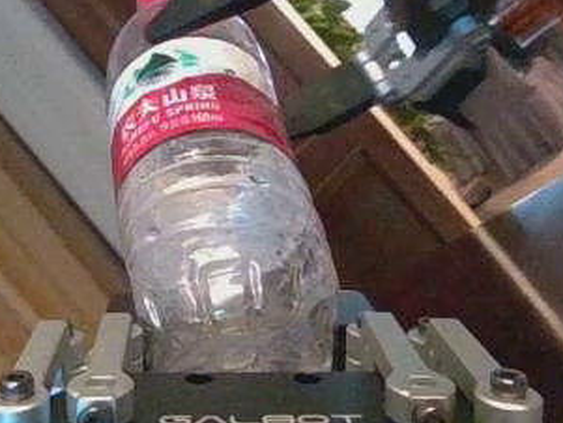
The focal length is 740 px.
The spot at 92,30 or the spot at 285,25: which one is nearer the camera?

The spot at 92,30.

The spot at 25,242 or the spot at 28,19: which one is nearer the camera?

The spot at 28,19.

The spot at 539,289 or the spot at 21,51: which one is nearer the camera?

The spot at 539,289.

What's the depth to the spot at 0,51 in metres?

Approximately 2.40m.

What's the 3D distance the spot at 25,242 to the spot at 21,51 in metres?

Approximately 0.82m.

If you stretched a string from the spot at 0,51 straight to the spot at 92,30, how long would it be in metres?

Approximately 0.41m.

